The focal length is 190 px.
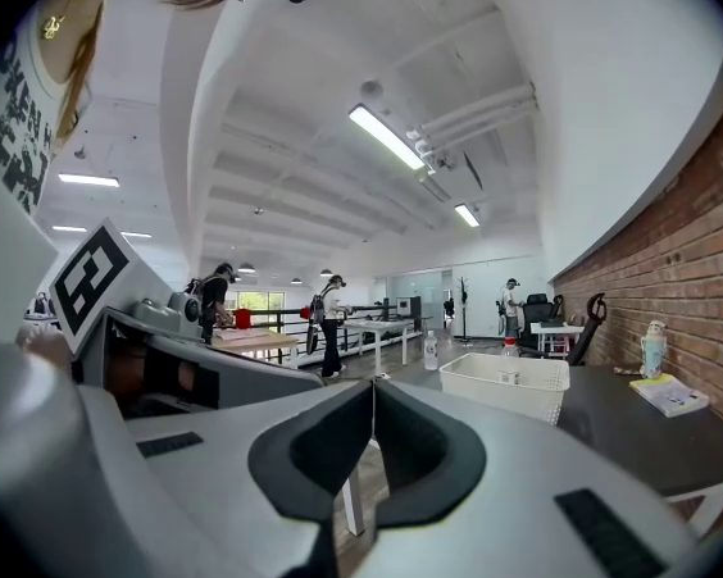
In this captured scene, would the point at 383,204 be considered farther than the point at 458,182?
Yes

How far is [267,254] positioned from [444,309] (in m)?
6.408

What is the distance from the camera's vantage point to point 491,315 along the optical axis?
14.533 feet

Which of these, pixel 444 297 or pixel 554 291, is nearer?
pixel 554 291

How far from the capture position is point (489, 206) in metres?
3.718

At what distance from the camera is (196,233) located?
496.6cm

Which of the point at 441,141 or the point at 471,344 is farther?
the point at 471,344

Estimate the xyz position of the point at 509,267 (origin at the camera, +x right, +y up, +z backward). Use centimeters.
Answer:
(374.5, 54.5, -412.0)

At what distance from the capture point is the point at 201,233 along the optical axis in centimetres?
525.5

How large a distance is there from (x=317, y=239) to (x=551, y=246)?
20.757 ft

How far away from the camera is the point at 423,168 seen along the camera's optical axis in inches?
92.62

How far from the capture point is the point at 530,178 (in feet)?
7.873

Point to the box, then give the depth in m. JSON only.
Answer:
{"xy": [505, 387], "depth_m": 0.374}

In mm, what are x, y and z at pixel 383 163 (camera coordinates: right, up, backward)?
(365, 2177, -2979)

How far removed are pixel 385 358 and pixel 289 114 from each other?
4356 millimetres

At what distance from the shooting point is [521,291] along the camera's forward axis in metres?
3.896

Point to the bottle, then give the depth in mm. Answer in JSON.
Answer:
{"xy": [510, 340], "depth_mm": 486}

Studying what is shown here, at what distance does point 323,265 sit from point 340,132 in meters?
5.065

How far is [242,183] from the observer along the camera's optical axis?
3.564 meters
